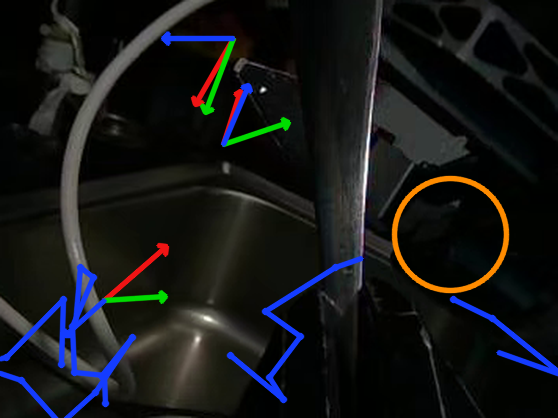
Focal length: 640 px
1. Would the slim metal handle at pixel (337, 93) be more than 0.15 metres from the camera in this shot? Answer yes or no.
No.
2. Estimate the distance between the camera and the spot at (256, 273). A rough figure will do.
0.72 metres.
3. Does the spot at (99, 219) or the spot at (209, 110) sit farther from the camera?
The spot at (209, 110).
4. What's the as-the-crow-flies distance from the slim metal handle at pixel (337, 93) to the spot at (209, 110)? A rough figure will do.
0.64 metres.
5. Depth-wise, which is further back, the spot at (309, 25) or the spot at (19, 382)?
The spot at (19, 382).
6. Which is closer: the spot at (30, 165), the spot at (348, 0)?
The spot at (348, 0).
